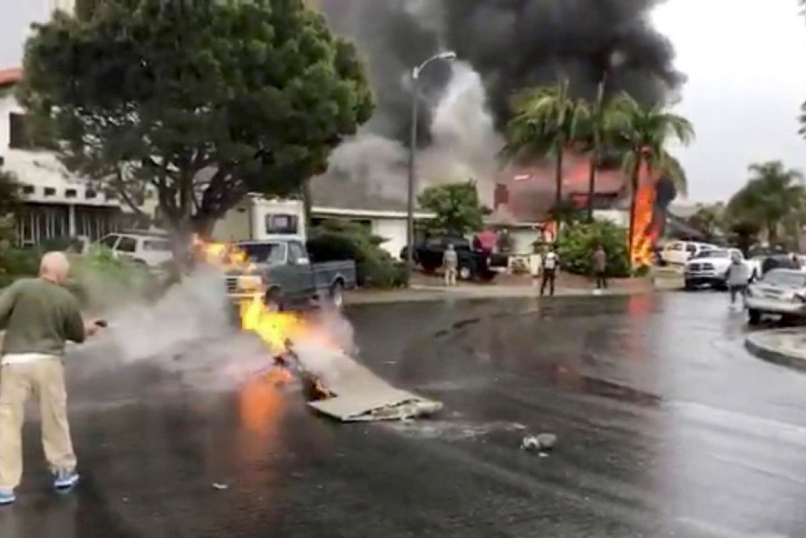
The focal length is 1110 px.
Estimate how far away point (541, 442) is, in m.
9.12
